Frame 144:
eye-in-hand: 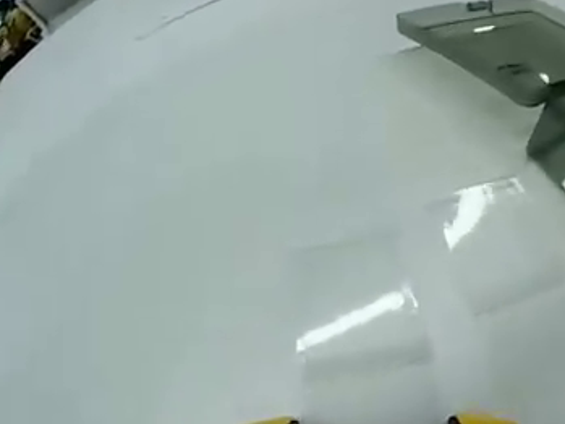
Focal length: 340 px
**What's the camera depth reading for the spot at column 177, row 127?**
Approx. 22.4 cm.

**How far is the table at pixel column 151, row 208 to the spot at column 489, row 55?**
Approx. 21.8 cm.

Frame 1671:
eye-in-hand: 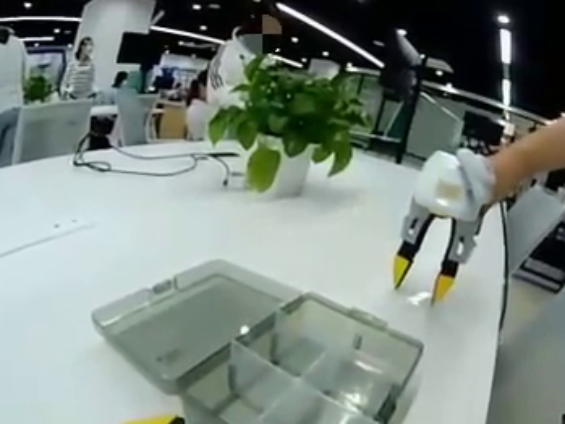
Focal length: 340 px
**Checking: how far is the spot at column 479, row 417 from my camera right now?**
Approx. 21.3 cm.

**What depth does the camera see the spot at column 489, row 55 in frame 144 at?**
Approx. 16.6 cm.

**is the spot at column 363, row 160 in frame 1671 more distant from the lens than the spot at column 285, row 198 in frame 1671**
Yep.

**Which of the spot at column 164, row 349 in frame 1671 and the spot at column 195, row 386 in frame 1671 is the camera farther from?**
The spot at column 164, row 349 in frame 1671.

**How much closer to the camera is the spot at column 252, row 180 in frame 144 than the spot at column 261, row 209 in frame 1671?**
47.6 cm.

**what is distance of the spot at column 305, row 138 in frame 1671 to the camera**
Approx. 70.4 cm.

